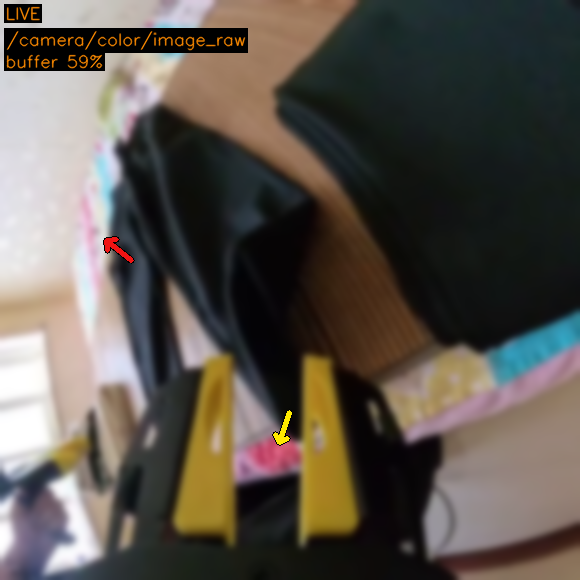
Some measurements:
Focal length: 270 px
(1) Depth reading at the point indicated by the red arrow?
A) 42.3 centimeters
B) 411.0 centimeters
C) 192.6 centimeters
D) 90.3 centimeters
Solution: D
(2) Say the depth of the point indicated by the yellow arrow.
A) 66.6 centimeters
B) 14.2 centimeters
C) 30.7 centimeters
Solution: C
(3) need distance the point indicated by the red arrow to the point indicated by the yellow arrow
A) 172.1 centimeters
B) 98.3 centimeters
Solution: B
